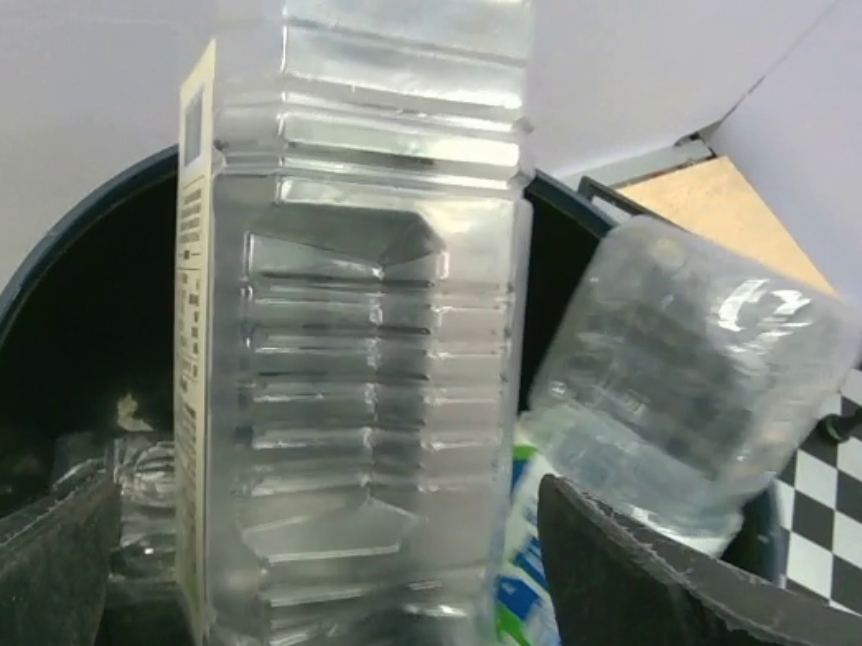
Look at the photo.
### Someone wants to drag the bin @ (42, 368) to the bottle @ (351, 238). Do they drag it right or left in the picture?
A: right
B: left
A

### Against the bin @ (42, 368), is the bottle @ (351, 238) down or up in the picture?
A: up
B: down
A

